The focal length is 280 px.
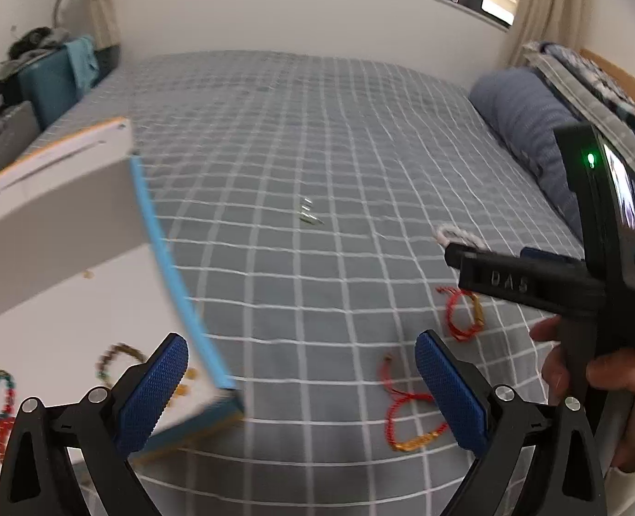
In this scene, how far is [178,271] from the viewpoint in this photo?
0.28 m

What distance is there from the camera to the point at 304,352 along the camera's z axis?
244mm

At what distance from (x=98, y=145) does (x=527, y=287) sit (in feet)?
1.83

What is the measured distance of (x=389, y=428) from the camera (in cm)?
20.5

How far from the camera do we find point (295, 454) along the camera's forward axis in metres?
0.18

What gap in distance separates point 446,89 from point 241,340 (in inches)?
45.15

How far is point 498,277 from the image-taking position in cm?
12.9

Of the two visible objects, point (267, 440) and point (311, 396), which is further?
point (311, 396)

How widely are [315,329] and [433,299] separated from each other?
14.0 cm

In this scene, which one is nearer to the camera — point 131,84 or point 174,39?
point 131,84

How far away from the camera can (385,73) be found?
850 mm

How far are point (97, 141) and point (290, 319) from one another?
428 millimetres

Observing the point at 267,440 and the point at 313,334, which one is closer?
the point at 267,440

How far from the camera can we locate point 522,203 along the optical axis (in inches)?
20.19

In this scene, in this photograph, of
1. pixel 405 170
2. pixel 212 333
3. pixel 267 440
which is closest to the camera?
pixel 267 440

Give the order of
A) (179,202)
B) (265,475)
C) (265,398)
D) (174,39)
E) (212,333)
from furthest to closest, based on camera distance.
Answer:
(174,39)
(179,202)
(212,333)
(265,398)
(265,475)

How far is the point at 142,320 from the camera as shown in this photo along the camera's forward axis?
0.23 meters

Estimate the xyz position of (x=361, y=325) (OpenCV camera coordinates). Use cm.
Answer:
(4.3, 6.5, 26.9)

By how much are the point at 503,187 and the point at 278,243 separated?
0.55 metres

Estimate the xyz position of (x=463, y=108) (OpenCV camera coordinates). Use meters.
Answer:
(0.544, -0.543, 0.833)

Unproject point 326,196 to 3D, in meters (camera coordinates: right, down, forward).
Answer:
(0.013, -0.089, 0.404)

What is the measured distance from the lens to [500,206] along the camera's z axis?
1.575ft

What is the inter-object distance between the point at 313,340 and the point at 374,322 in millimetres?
64
